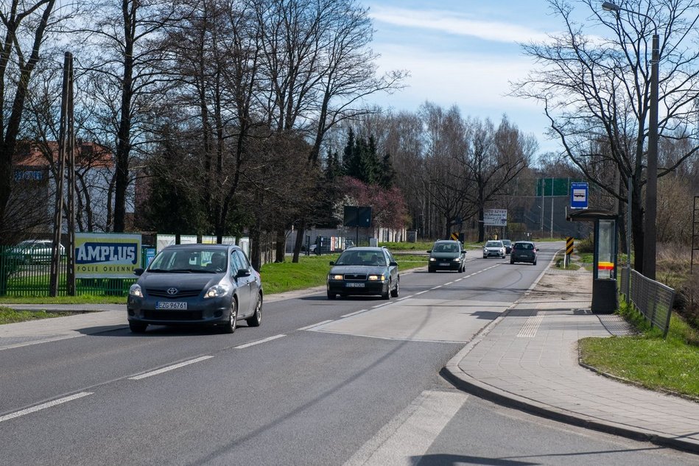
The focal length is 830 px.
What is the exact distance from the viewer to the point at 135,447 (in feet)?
20.2

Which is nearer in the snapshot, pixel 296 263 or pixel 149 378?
pixel 149 378

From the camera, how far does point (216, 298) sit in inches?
557

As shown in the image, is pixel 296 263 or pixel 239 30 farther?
pixel 296 263

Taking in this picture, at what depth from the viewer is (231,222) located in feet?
133

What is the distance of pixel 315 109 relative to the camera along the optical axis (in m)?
43.7

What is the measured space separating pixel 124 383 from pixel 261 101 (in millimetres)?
25860

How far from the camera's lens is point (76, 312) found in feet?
62.3

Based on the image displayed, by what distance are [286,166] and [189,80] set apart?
739 centimetres

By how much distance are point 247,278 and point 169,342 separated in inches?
114

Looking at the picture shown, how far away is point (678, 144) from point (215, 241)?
62156mm

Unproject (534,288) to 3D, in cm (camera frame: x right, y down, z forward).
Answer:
(717, 217, 3234)

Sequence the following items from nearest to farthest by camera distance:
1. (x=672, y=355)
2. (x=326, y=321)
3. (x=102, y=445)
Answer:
(x=102, y=445), (x=672, y=355), (x=326, y=321)

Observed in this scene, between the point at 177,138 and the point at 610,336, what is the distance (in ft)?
58.3

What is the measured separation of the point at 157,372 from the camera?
32.6 feet

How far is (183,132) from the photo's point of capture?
29079mm

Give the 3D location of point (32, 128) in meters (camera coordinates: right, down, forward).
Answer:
(-11.97, -3.95, 31.50)

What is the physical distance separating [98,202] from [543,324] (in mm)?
30372

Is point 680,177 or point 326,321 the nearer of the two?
point 326,321

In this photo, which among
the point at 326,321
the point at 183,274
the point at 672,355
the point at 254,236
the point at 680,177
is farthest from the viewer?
the point at 680,177

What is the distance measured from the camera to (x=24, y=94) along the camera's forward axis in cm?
2580

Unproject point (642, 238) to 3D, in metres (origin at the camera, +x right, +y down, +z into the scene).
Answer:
(10.24, 0.21, 29.14)

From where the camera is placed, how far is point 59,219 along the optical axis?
73.0 feet
